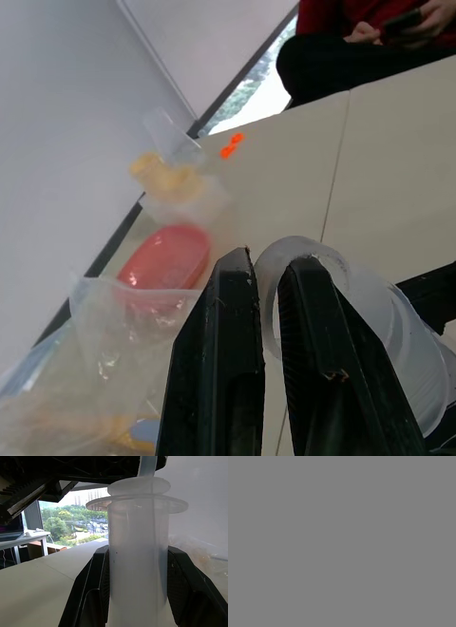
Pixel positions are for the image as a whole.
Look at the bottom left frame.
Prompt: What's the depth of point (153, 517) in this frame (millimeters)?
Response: Maybe 73 millimeters.

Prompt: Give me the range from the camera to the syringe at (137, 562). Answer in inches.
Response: It's 3 inches away.

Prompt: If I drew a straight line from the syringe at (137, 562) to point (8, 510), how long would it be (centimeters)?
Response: Somewhere around 7 centimeters.

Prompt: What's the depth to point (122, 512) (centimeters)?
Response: It's roughly 8 centimeters from the lens.

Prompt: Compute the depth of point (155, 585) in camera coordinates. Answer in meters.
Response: I'd estimate 0.08 meters.

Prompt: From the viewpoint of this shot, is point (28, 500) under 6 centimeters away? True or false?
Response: false

